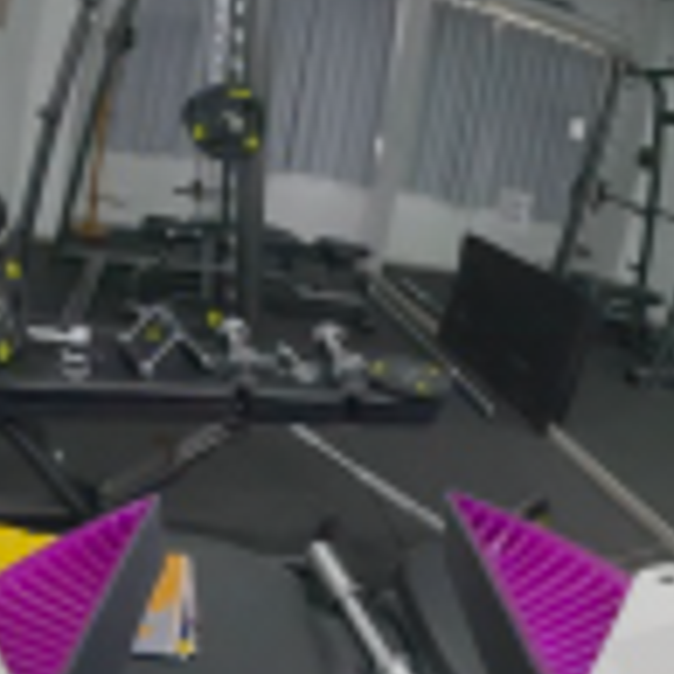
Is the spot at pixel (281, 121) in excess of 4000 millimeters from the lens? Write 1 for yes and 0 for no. 1
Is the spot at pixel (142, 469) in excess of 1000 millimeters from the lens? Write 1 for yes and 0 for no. 1
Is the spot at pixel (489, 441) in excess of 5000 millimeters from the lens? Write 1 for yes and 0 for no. 0
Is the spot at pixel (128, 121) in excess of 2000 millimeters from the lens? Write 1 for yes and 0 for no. 1
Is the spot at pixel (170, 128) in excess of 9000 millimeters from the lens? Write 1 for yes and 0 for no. 0
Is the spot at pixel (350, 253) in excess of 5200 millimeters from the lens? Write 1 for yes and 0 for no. 0
